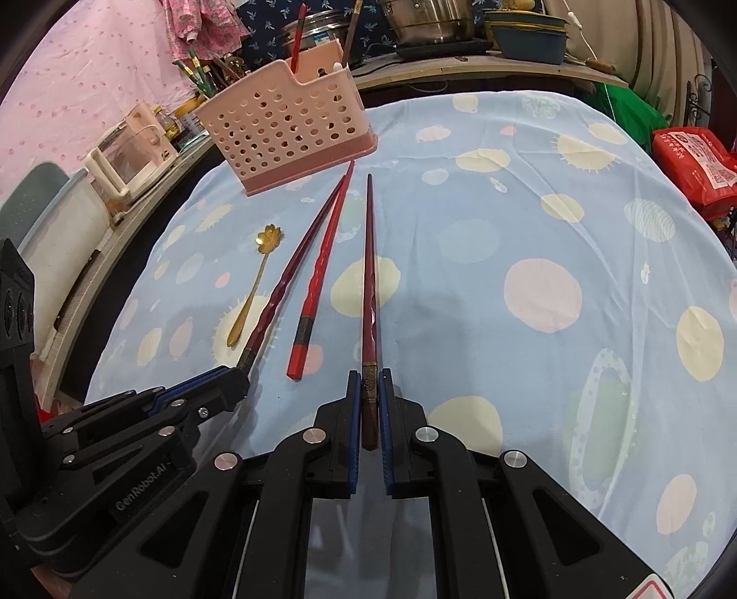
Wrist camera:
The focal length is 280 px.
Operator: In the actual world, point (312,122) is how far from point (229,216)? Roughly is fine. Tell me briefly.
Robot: About 16 cm, straight-line.
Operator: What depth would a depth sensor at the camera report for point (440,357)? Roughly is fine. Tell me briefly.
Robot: 14 cm from the camera.
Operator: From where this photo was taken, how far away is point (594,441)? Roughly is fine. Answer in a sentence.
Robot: It's about 9 cm away.
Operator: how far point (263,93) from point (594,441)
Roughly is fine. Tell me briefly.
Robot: ~38 cm
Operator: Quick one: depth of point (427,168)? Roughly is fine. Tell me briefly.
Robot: Maybe 23 cm.
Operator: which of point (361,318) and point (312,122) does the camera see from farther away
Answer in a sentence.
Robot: I think point (312,122).
